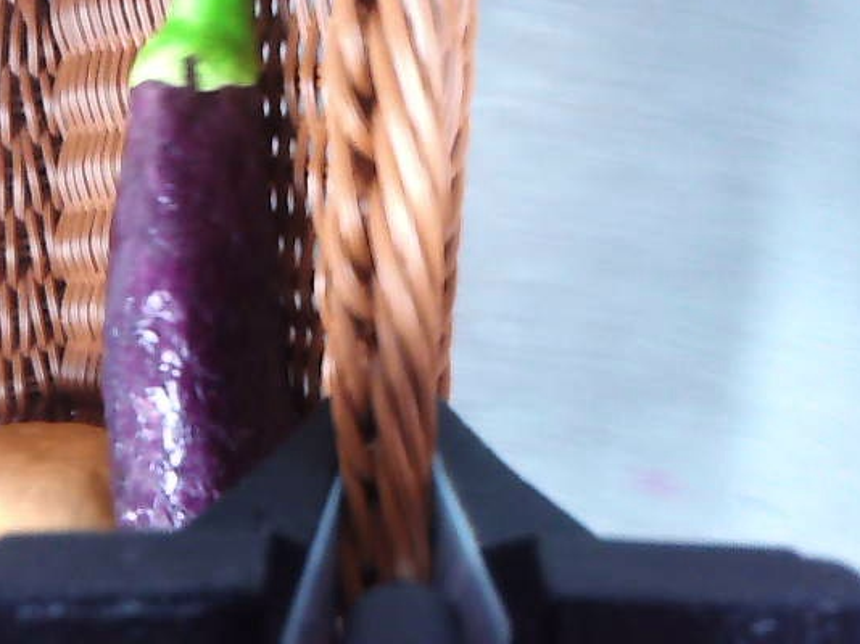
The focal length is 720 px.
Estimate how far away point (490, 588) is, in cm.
6.5
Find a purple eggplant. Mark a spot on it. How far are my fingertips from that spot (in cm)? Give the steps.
Where the fingertips would meet: at (392, 395), depth ≈ 13.4 cm
Purple eggplant: at (203, 401), depth ≈ 15.3 cm
Forward = object depth - fingertip depth = 15.3 - 13.4 = 1.9 cm
Right of the fingertips ≈ -4.0 cm
Down from the fingertips ≈ 0.5 cm
Total distance = sqrt(forward^2 + right^2 + down^2) = sqrt(1.9^2 + (-4.0)^2 + 0.5^2) = 4.5 cm
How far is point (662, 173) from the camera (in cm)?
29.5
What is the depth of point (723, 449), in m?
0.275
